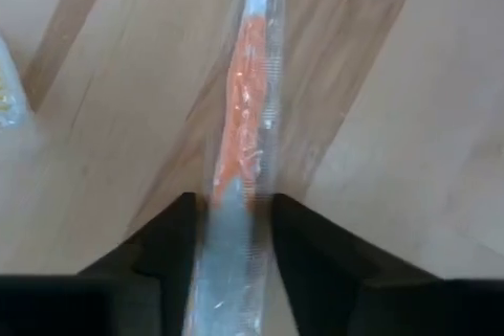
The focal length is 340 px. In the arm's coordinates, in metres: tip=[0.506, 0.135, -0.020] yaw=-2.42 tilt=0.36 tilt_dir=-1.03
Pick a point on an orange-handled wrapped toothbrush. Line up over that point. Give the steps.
Orange-handled wrapped toothbrush: at (243, 148)
Spot straight below the gripper: (235, 207)
Offset right in the picture ≈ -0.001 m
Offset up in the picture ≈ 0.018 m
Picture right, in the arm's axes = (cos(yaw), sin(yaw)) = (cos(-2.42), sin(-2.42)) = (-0.751, -0.661)
Picture up, in the arm's axes = (-sin(yaw), cos(yaw)) = (0.661, -0.751)
Move = offset right · picture right + offset up · picture up = -0.001 · (-0.751, -0.661) + 0.018 · (0.661, -0.751) = (0.013, -0.013) m
Goal = tip + move = (0.506, 0.135) + (0.013, -0.013) = (0.519, 0.122) m
Distance to move = √(0.013² + (-0.013)²) = 0.018 m
Lined up before moving (within 0.02 m)? 0.018 < 0.02, so yes
